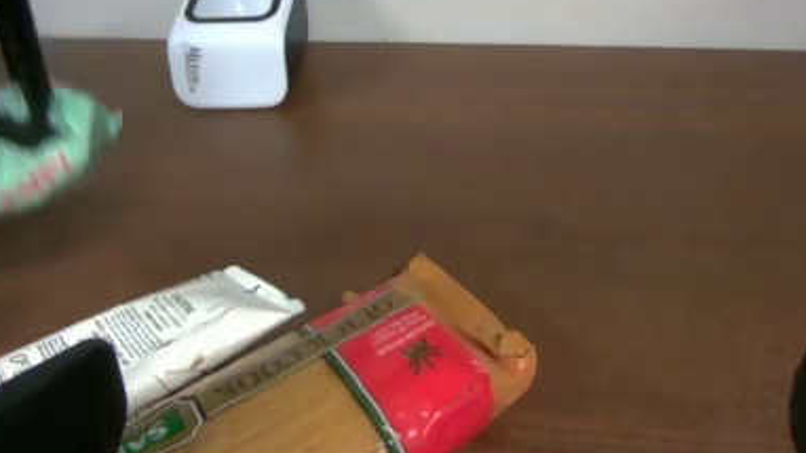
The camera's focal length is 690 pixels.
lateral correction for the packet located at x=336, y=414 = left
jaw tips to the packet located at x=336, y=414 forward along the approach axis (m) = 0.109
